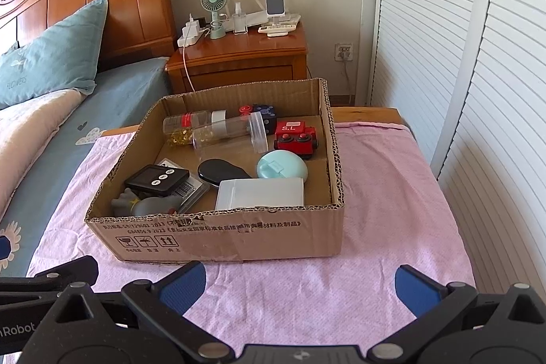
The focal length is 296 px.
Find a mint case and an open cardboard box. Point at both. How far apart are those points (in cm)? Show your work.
Mint case: at (281, 165), depth ≈ 31.9 cm
Open cardboard box: at (233, 238), depth ≈ 25.3 cm
Offset across the image ≈ 8.1 cm
Depth offset = 31.9 - 25.3 = 6.6 cm
Total distance = sqrt(offset across the image^2 + depth offset^2) = sqrt(8.1^2 + 6.6^2) = 10.4 cm
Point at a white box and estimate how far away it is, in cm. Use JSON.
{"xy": [259, 193], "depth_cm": 27.5}
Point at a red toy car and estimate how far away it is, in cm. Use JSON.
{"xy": [296, 138], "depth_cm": 35.0}
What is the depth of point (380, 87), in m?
1.192
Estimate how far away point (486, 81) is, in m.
0.437
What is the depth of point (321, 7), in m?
1.085
